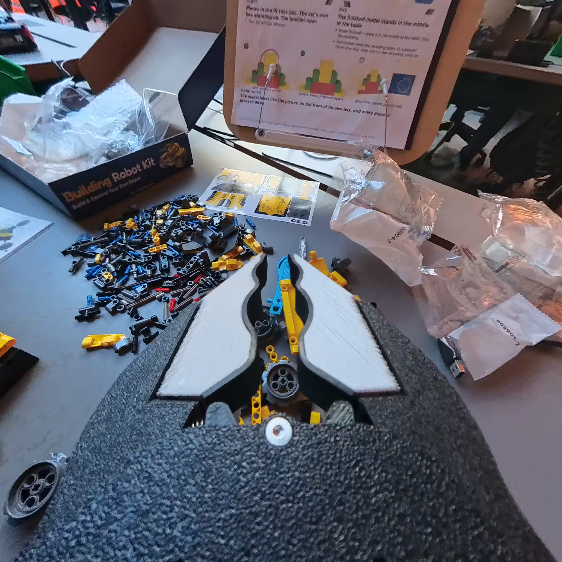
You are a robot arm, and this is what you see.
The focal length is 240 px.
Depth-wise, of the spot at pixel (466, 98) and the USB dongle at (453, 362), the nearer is the USB dongle at (453, 362).
